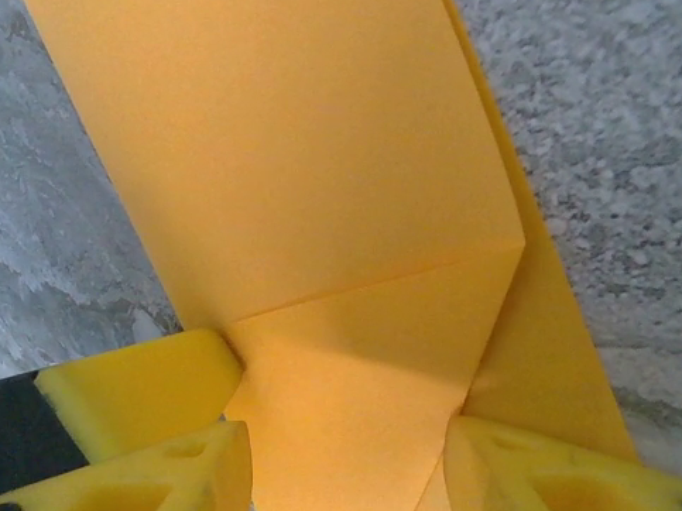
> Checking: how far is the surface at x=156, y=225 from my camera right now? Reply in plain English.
Somewhere near 13.2 cm.
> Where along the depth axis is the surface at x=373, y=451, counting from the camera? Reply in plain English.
That's 10.9 cm.
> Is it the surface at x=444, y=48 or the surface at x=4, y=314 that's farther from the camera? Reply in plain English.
Probably the surface at x=4, y=314.
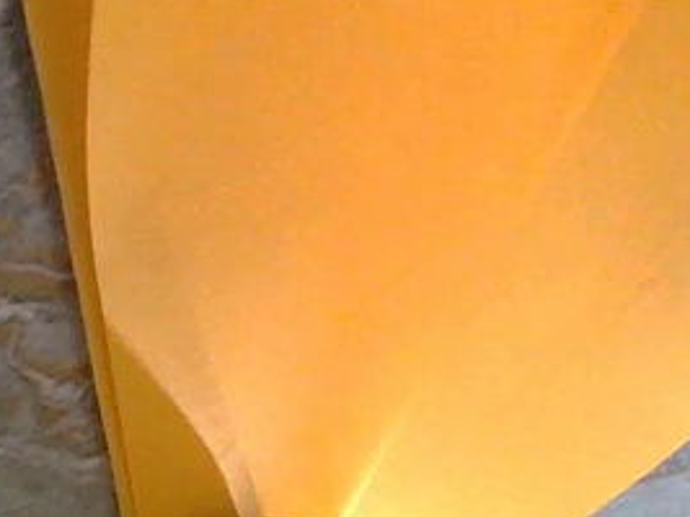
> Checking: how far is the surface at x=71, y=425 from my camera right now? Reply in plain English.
Somewhere near 7.6 cm.
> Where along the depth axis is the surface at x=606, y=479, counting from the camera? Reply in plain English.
That's 13.1 cm.
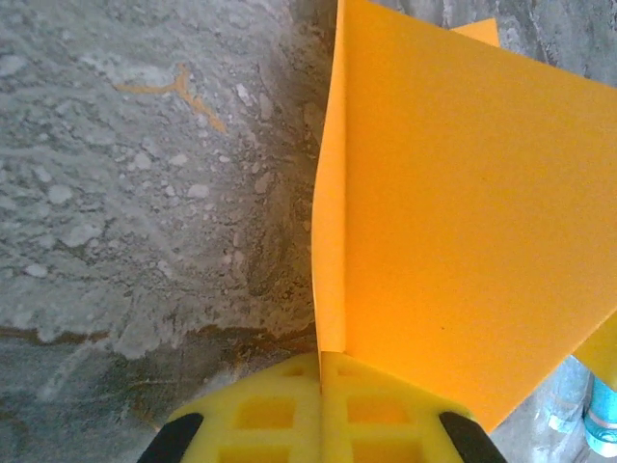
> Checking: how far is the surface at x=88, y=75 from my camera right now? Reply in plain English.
Somewhere near 6.2 cm.
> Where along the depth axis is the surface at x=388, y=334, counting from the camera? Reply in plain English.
That's 10.7 cm.
